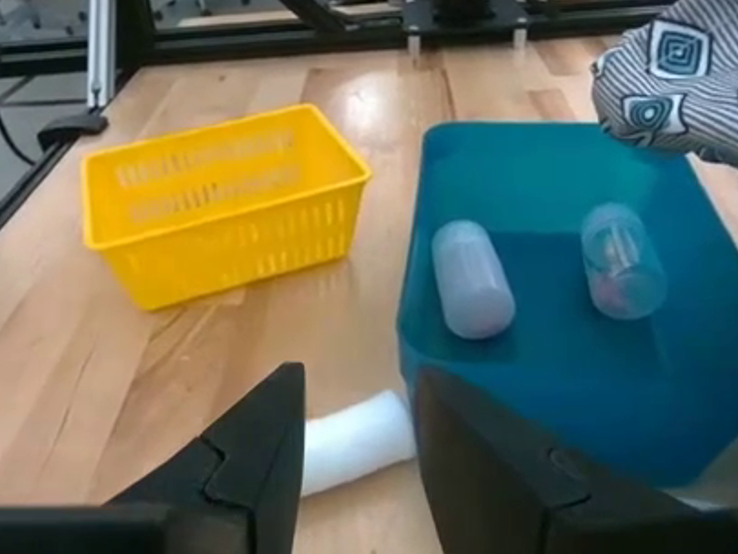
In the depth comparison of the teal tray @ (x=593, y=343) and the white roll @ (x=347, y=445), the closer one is the white roll.
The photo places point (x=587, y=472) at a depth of 6.8 cm.
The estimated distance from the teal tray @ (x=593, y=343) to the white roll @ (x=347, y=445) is 13.7 cm.
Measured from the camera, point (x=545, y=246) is 35.7 cm away.
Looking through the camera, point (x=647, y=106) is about 16.7 cm away.
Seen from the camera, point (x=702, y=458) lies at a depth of 22.2 cm.
